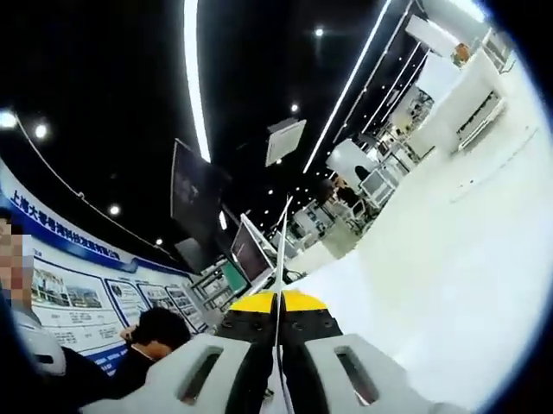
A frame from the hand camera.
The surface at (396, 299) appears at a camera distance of 20.7 cm.
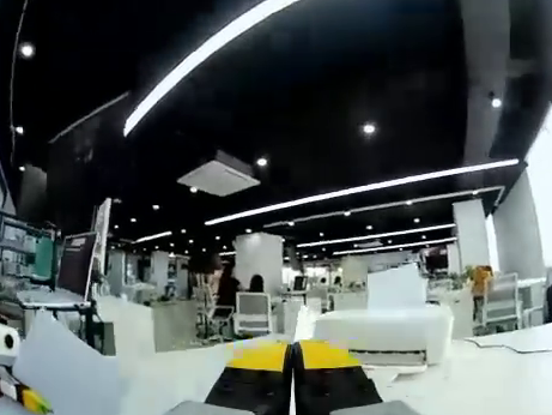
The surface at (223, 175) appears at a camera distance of 355.7 cm.
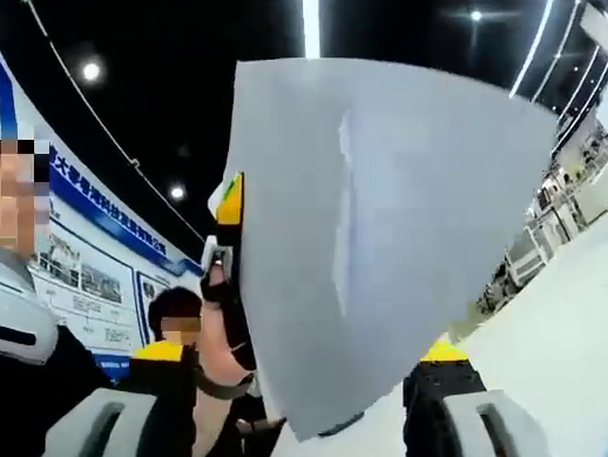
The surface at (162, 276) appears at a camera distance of 234.9 cm.
